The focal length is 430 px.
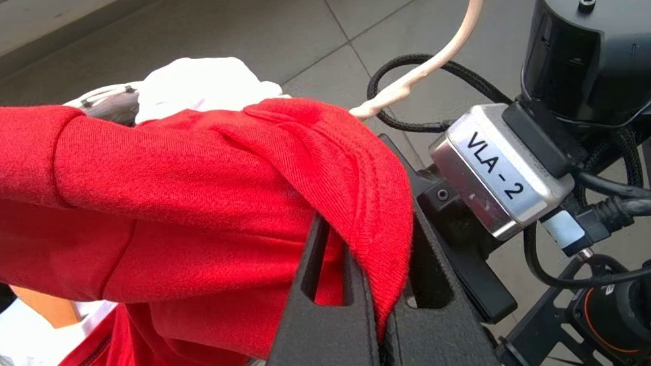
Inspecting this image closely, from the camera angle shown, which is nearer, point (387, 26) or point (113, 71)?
point (113, 71)

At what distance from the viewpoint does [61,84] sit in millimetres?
721

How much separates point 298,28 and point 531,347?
0.706 metres

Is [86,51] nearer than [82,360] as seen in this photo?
No

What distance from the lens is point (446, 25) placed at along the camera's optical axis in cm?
105.7

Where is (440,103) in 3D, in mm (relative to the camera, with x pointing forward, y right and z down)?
(1035, 274, -189)

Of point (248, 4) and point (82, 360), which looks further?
point (248, 4)

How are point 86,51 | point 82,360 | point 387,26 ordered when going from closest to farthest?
point 82,360, point 86,51, point 387,26

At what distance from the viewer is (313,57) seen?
2.965 feet

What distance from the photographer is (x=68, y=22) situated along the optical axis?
657 millimetres

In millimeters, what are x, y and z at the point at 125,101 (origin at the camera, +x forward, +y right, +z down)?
(440, -203, -83)

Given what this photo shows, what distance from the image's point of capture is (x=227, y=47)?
828mm

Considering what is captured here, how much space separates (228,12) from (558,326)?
2.483 feet

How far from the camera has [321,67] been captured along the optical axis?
0.911 metres

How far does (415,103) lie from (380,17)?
21.0 centimetres

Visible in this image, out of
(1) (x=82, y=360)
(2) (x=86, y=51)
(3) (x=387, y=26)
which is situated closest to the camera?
(1) (x=82, y=360)

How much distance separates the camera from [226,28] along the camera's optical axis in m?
0.822

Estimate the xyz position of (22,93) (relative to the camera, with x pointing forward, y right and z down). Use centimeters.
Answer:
(70.2, -49.2, -14.5)

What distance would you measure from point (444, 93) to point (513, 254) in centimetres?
45.6

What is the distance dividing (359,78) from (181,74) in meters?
0.572

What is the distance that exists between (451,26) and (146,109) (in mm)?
856

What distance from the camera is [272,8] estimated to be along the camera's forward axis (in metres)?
0.865

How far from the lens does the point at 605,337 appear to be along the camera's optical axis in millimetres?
526
